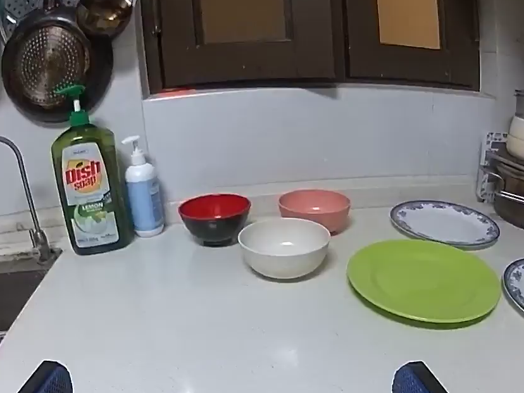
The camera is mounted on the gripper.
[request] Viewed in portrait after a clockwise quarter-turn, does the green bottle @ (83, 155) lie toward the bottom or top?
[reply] Top
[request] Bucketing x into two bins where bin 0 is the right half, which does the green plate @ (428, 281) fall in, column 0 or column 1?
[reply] Column 0
